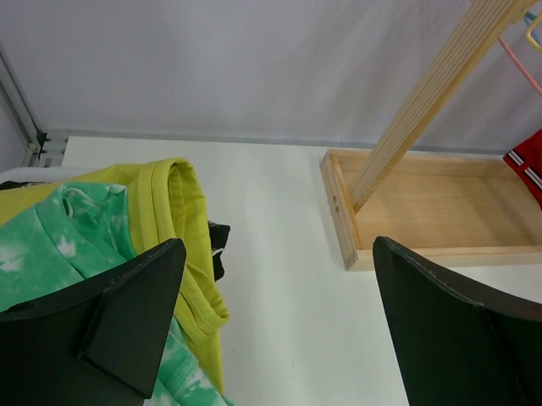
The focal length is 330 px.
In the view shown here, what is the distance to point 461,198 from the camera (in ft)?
2.350

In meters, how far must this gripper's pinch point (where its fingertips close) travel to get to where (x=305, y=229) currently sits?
0.444

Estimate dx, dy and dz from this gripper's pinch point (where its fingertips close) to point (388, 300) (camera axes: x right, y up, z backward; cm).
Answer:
(4.3, -1.9, 2.0)

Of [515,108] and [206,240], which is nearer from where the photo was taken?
[206,240]

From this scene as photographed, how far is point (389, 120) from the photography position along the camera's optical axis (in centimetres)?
73.9

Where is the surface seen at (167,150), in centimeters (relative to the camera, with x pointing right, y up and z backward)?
(-20.6, 10.2, -62.9)

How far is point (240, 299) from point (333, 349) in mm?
153

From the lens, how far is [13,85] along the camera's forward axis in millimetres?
520

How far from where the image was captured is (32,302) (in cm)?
8.0

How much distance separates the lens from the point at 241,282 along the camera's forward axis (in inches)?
20.02

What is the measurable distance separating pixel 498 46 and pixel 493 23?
0.391 meters

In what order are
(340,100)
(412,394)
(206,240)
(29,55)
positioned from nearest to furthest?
1. (412,394)
2. (206,240)
3. (29,55)
4. (340,100)

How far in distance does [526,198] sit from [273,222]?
61.6cm

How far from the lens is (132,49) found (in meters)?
0.514

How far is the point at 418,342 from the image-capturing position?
101mm

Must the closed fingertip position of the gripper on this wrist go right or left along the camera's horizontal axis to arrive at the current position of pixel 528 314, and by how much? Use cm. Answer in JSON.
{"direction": "right", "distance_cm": 4.8}

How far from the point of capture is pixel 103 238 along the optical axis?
0.921 ft

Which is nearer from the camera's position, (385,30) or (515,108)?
(385,30)

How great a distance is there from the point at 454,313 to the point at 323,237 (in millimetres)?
511

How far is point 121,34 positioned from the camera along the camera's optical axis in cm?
49.2

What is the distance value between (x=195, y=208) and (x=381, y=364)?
35.9 cm

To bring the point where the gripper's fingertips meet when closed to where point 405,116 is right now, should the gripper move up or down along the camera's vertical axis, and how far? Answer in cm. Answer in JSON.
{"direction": "up", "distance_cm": 13.4}

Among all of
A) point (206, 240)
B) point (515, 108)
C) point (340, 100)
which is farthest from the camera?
point (515, 108)

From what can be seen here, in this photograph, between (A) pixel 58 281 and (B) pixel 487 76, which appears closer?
(A) pixel 58 281

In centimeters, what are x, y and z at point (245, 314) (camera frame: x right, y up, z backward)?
(-4.4, -16.2, -48.2)

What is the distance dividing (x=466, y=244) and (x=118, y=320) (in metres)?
0.692

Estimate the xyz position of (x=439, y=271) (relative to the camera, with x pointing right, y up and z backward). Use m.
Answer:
(0.049, -0.021, -0.099)
